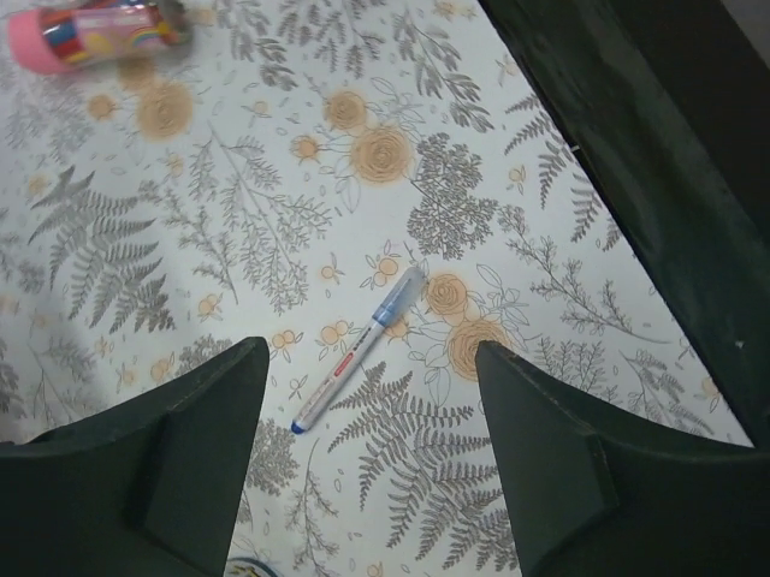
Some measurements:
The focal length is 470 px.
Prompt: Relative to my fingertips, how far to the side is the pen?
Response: Left: 11 mm

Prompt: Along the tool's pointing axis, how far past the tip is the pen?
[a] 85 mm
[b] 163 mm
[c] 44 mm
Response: [a]

